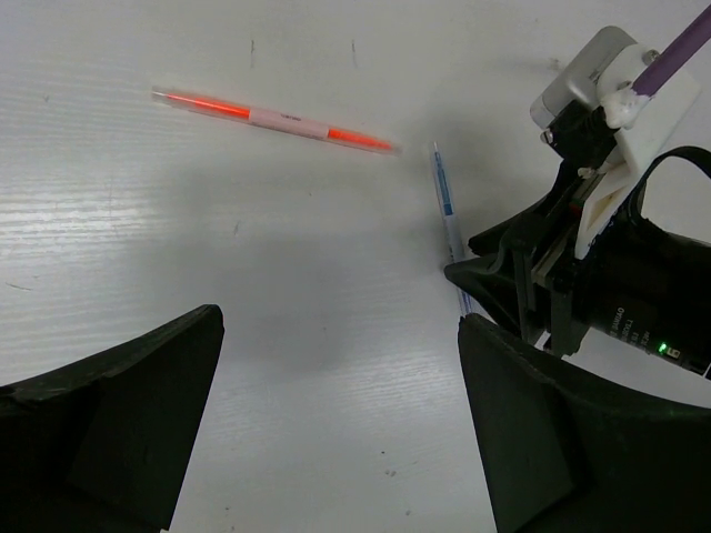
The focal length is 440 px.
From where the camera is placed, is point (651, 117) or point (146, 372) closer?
point (146, 372)

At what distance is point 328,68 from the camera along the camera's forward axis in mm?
270

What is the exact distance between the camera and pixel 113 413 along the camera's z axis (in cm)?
8.5

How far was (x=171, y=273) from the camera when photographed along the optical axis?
25.1cm

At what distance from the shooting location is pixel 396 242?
0.302 meters

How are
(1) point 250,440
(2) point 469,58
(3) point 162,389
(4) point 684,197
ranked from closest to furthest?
(3) point 162,389
(1) point 250,440
(2) point 469,58
(4) point 684,197

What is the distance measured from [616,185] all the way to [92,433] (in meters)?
0.196

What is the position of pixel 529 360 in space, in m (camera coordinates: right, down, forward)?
(0.039, 0.020, 0.098)

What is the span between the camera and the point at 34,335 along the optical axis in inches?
9.05

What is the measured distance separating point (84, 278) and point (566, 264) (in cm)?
24.4

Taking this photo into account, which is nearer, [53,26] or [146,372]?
[146,372]

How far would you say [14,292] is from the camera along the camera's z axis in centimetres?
22.4

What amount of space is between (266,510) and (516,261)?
231 mm

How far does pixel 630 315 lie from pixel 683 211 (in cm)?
29.6

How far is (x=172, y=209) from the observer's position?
0.811ft

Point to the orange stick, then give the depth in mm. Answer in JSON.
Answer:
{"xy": [272, 119], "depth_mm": 255}

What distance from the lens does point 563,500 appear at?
0.244 ft

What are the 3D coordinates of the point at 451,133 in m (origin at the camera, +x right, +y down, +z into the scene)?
(0.068, -0.097, 0.308)
